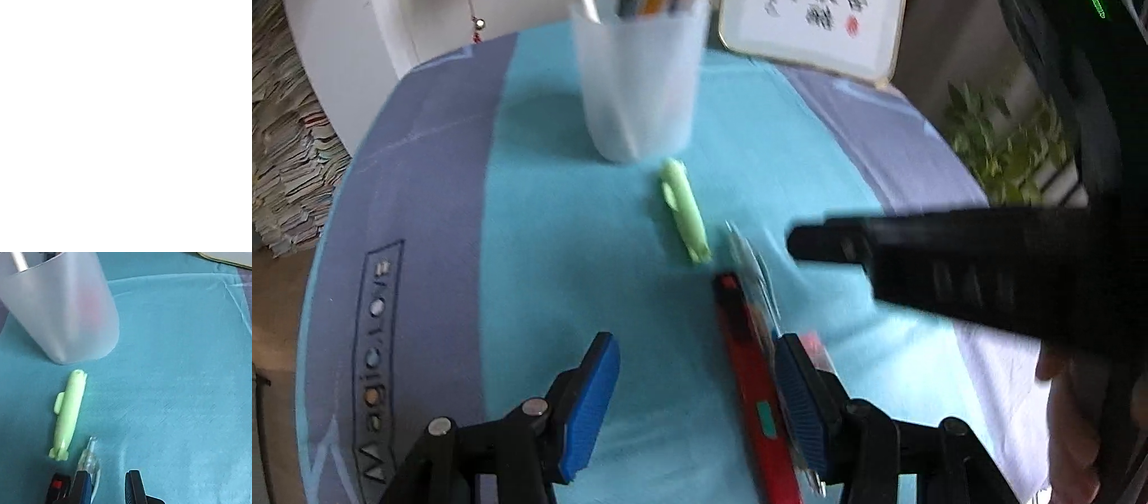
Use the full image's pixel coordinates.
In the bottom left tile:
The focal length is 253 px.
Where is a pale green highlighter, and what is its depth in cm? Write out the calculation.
Location: (68, 415)
Opposite edges: (54, 459), (76, 370)
Apparent size = sqrt((76 - 54)^2 + (459 - 370)^2) = 92 px
Physical size ≈ 6.6 cm
Distance = focal length * physical size / apparent size = 253 * 6.6 / 92 = 18.1 cm
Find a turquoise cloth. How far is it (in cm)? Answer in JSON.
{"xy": [185, 378], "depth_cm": 16.8}
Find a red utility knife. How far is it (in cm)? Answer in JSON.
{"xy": [58, 485], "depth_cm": 15.2}
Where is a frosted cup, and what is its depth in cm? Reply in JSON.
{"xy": [53, 305], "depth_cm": 14.3}
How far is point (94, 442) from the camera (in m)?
0.167
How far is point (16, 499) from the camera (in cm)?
16.6
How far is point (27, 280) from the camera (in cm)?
12.3
